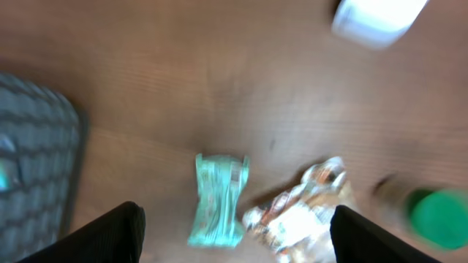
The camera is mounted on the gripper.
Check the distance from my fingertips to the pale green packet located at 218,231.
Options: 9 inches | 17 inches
9 inches

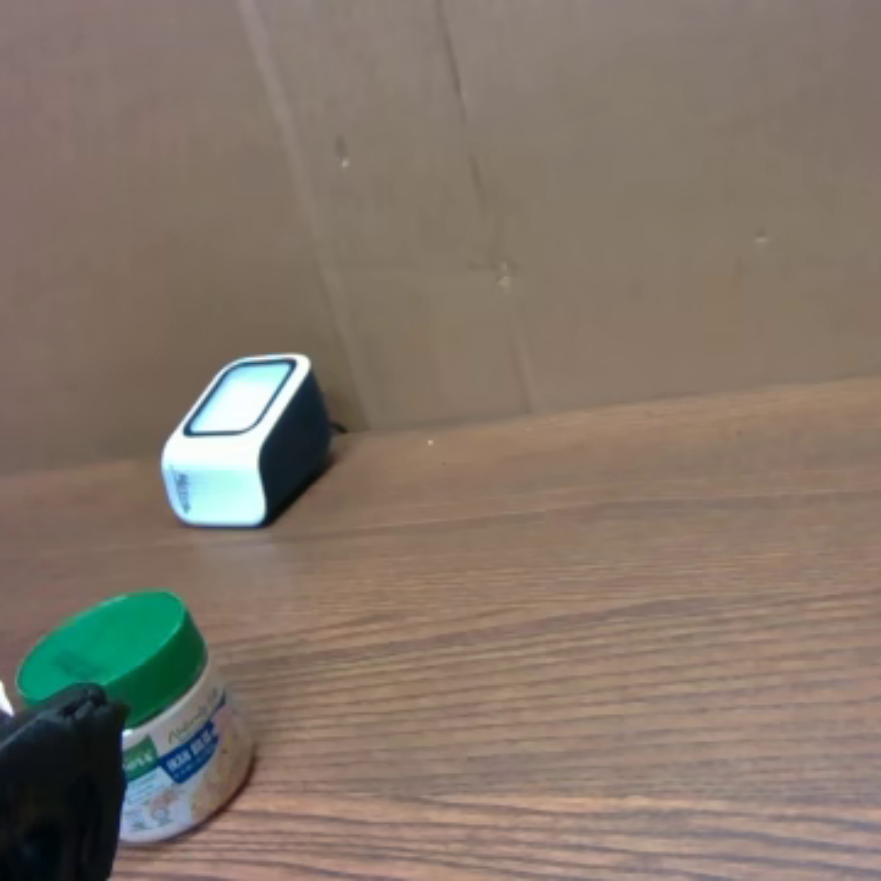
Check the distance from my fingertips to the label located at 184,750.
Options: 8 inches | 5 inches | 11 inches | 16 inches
11 inches

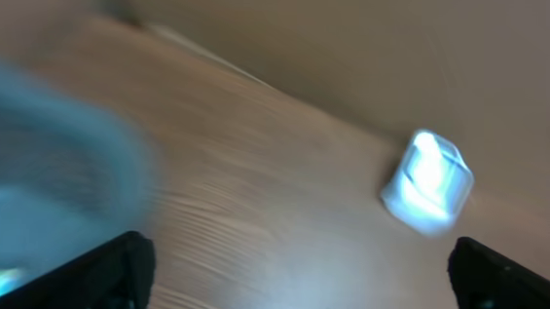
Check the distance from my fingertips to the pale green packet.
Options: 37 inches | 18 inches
18 inches

